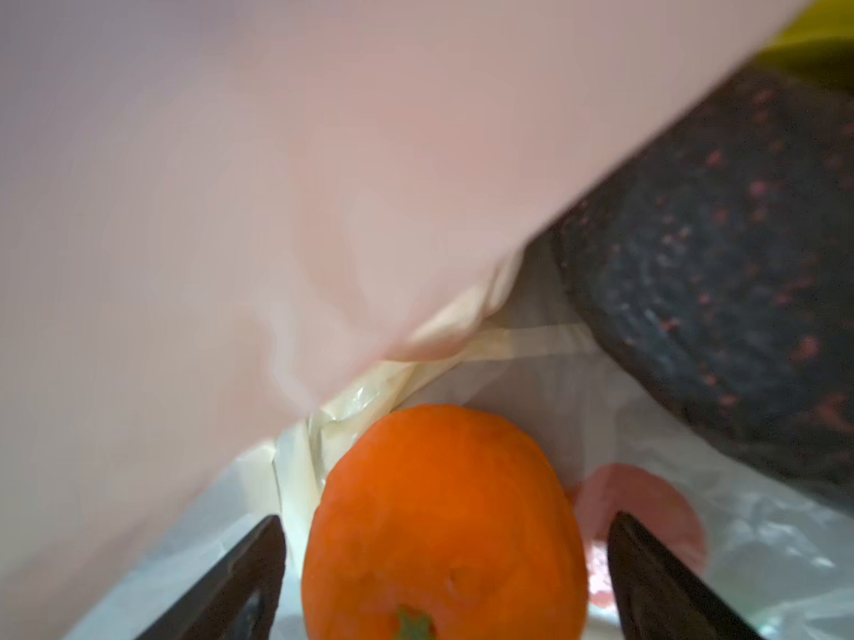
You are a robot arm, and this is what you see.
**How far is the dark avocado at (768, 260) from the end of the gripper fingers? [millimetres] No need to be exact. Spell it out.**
eighty-seven millimetres

